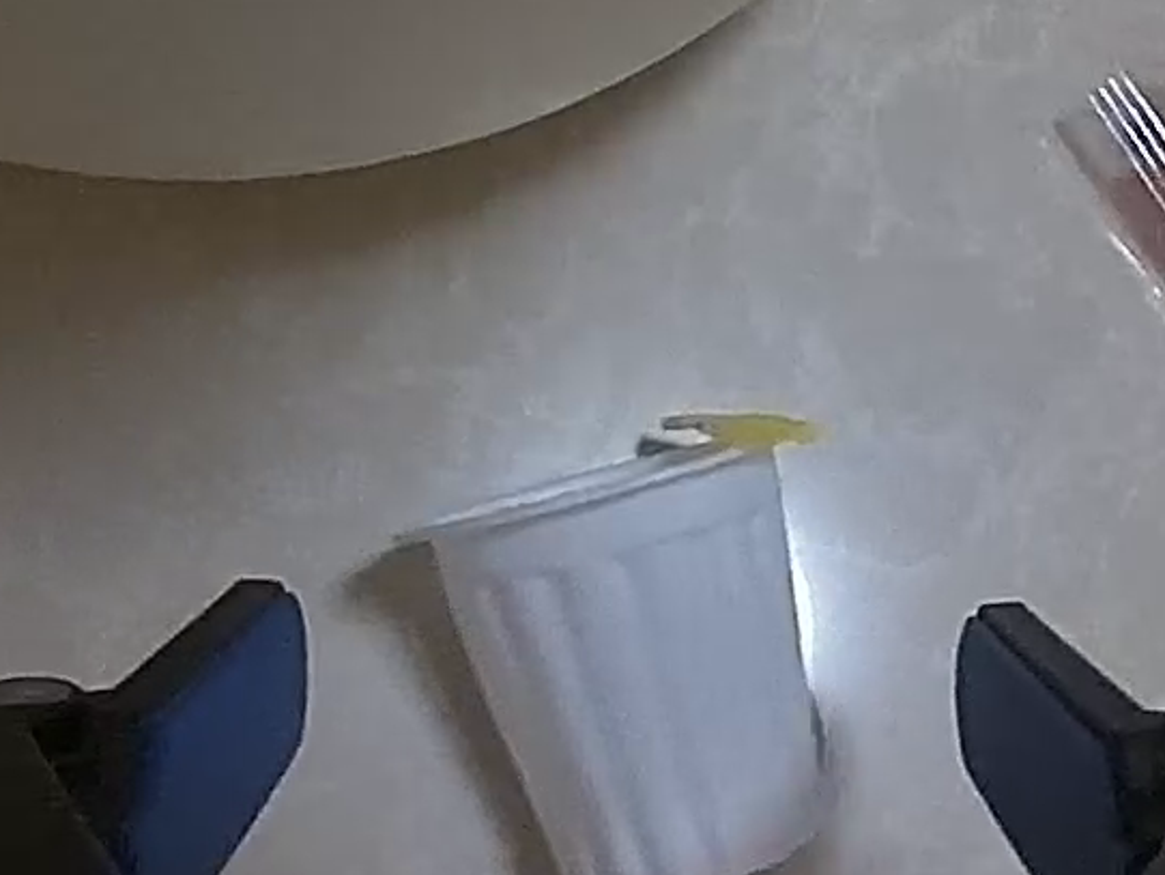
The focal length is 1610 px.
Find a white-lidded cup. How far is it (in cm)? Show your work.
Location: (624, 609)
Opposite edges: (499, 728), (798, 628)
Apparent span = √((798 - 499)² + (728 - 628)²) = 315 px
Physical span ≈ 3.5 cm
Distance = focal length · physical span / apparent span = 1610 · 3.5 / 315 = 17.9 cm
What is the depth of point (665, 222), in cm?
21.8
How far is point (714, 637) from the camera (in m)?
0.170
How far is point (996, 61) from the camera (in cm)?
23.5
